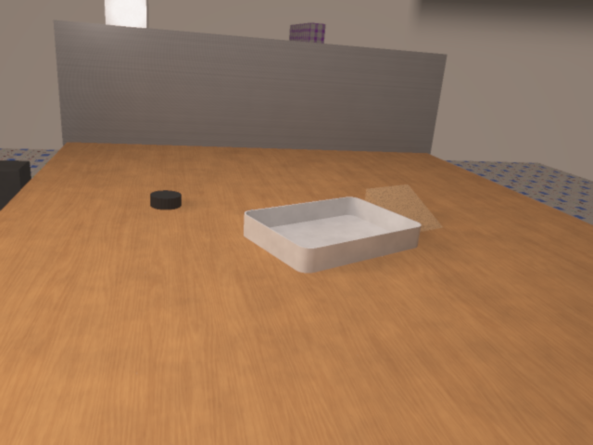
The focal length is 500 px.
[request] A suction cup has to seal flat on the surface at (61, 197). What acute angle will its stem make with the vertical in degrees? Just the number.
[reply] 0
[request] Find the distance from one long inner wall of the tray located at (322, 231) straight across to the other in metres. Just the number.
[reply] 0.182
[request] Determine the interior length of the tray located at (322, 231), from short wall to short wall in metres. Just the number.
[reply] 0.254
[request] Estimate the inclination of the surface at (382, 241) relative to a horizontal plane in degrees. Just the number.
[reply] 90
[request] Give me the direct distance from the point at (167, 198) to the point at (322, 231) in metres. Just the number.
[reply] 0.300
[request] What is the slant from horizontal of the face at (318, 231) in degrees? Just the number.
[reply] 0
